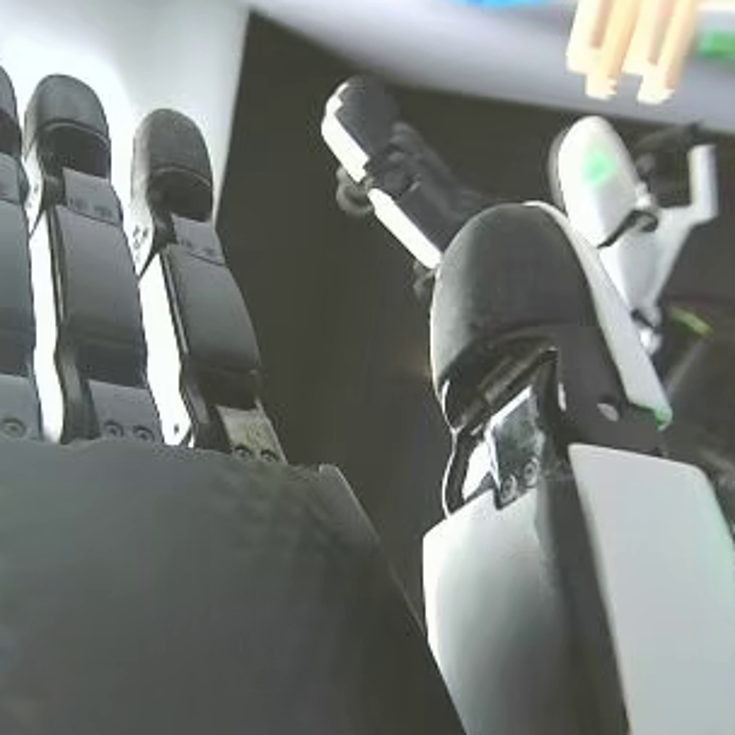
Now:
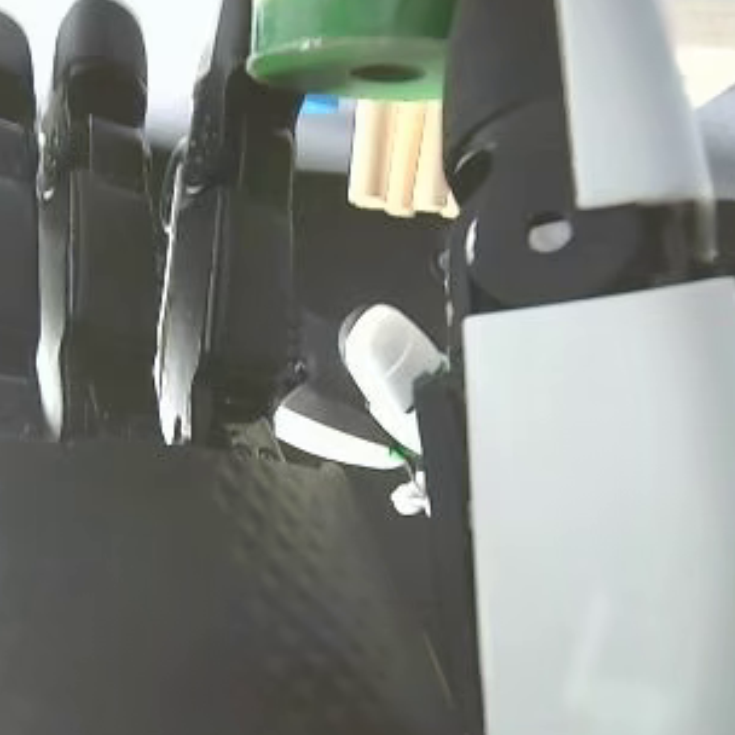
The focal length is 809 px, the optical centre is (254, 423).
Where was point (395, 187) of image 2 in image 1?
[618, 44]
